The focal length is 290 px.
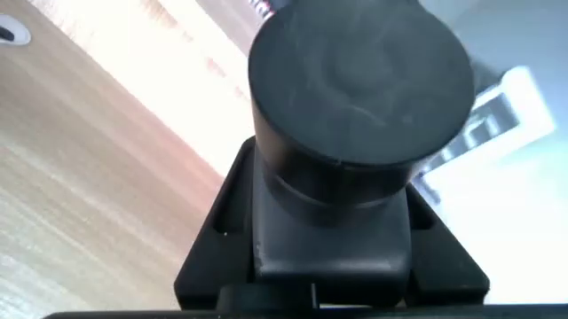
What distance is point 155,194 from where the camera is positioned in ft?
1.53

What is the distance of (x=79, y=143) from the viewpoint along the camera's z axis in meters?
0.41

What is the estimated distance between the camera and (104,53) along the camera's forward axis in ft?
1.56

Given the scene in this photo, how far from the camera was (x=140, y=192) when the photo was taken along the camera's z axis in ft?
1.47

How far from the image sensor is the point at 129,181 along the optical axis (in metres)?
0.44

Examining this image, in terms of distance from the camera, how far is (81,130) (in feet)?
1.37

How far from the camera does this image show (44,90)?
15.78 inches
